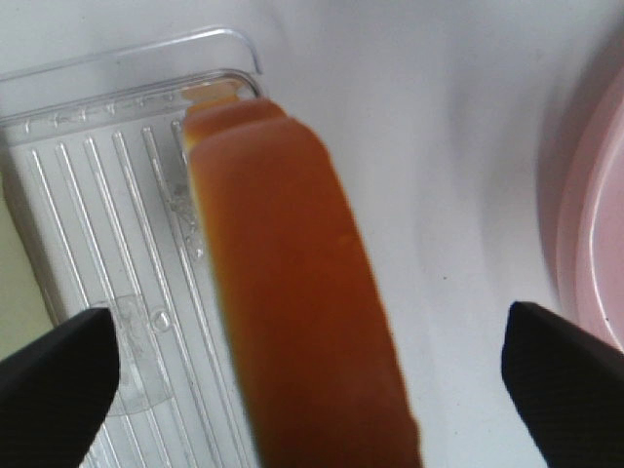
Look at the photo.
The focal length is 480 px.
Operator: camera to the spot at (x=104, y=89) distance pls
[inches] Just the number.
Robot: 7.2
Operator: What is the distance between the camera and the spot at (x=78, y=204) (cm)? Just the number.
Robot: 19.1
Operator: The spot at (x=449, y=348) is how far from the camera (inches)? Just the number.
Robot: 7.9
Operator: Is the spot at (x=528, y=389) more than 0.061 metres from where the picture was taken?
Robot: Yes.
